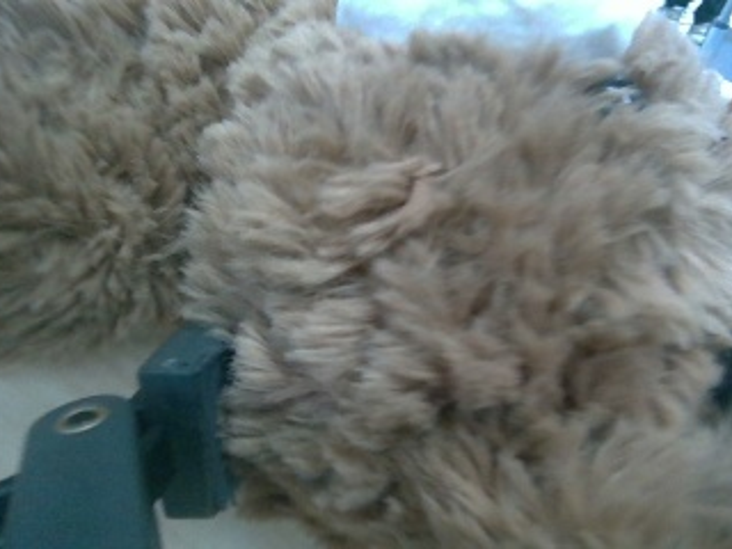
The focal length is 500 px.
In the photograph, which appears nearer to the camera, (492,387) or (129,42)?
(492,387)

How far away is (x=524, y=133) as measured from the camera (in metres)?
0.074

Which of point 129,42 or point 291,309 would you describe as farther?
point 129,42

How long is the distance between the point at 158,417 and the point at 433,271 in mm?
45

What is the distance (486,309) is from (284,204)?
0.035m

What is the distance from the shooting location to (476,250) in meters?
0.071

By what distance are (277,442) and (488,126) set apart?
0.187ft

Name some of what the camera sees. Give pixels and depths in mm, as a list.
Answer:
- furry limb [456,255]: 71 mm

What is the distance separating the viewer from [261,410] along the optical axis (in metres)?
0.075

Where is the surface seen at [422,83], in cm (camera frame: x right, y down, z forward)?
(0.9, -3.0, 7.9)

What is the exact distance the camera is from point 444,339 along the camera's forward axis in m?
0.069

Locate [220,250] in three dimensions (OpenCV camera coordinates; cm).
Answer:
(-2.3, -0.4, 8.3)

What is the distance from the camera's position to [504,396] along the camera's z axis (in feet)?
0.223

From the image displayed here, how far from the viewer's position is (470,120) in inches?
2.97

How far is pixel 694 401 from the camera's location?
0.220ft

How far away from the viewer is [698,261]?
69mm
